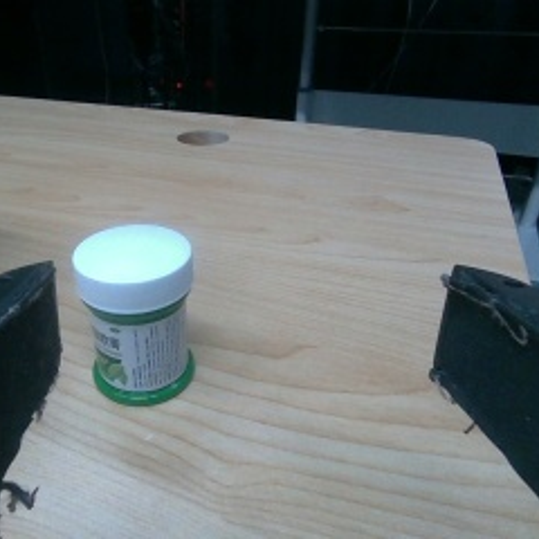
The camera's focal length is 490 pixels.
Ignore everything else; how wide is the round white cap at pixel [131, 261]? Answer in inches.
1.5
